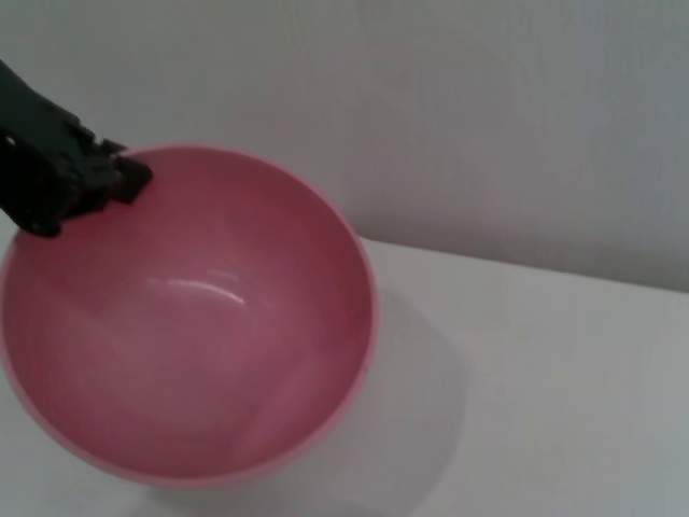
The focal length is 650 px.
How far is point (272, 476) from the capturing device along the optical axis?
36.6 centimetres

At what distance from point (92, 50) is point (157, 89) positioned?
63 mm

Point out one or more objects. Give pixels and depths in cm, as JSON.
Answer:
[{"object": "bowl", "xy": [188, 324], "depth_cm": 35.3}]

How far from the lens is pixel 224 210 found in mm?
350

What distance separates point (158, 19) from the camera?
47.4 cm

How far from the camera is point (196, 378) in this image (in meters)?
0.341

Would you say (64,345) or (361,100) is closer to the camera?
(64,345)

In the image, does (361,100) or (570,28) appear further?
(361,100)

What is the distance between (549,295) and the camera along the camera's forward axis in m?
0.438

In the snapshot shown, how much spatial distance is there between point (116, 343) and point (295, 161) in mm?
224

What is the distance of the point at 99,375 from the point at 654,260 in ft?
1.143

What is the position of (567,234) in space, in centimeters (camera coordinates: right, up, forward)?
(14.8, 1.8, 44.9)

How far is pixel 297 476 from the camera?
36.5 cm

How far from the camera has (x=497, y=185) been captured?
44.3 cm

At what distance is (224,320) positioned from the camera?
359 mm

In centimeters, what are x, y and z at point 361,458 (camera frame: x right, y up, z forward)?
(0.5, -11.2, 37.0)

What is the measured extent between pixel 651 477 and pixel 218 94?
384 mm

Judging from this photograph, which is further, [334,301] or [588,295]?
[588,295]
